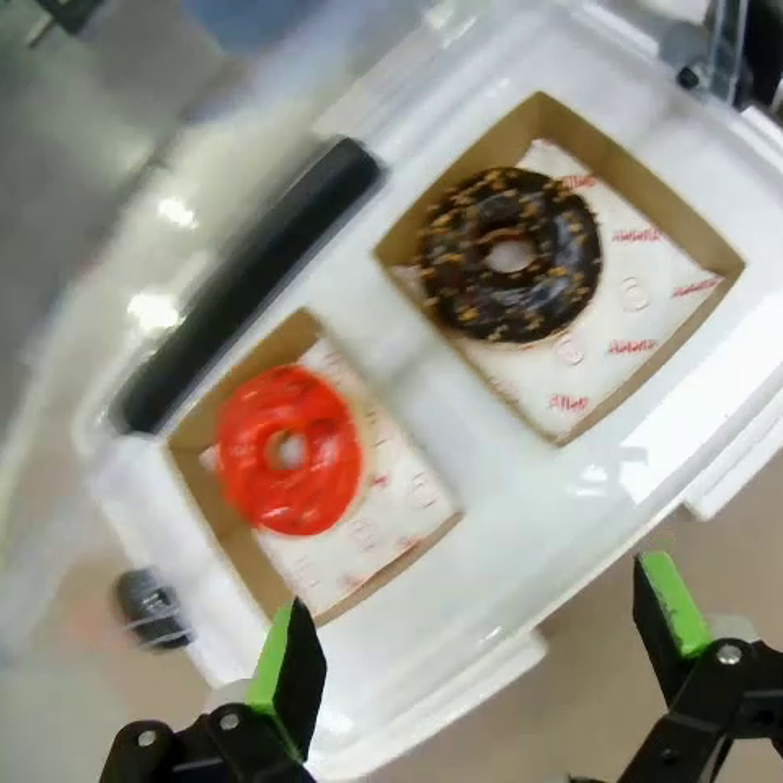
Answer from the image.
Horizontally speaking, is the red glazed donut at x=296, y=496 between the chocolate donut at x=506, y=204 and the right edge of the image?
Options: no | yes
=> no
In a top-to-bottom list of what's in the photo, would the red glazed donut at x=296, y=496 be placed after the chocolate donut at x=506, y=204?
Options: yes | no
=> yes
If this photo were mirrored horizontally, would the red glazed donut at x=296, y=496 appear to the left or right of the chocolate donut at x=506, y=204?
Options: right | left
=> right
